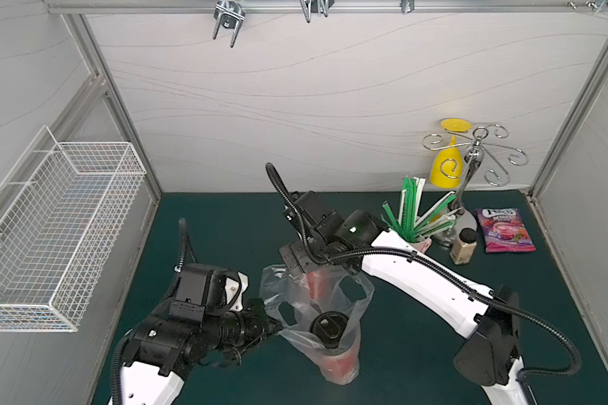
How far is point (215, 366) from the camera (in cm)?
58.4
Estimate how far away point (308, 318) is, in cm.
78.3
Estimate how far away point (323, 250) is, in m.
0.610
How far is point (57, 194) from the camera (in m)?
0.772
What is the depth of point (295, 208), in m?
0.622
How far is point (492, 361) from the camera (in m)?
0.508
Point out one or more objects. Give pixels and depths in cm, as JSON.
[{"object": "green straws bundle", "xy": [412, 228], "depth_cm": 103.2}, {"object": "white wire basket", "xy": [35, 259], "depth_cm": 69.4}, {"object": "yellow hanging cup", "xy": [450, 157], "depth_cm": 104.6}, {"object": "small brown bottle", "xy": [463, 248], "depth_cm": 102.0}, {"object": "pink snack packet", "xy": [503, 230], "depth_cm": 111.9}, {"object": "metal spiral cup stand", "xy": [459, 218], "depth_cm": 110.6}]
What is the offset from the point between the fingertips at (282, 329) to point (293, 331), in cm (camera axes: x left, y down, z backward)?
-2.2, 0.1, 1.2
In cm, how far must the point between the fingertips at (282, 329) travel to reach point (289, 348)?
3.7
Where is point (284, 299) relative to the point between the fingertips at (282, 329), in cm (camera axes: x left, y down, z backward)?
0.2, -4.5, -5.2
